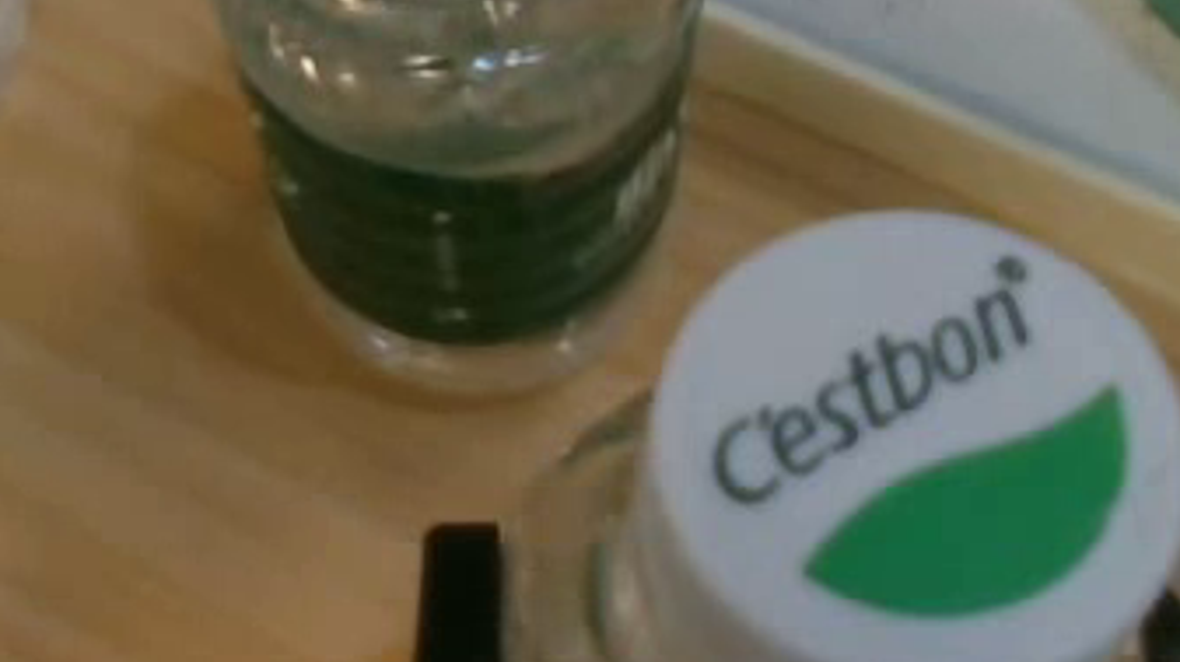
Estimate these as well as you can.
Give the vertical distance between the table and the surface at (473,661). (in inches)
It's 6.9 inches up.
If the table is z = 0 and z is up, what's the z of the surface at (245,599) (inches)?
It's 0.0 inches up.
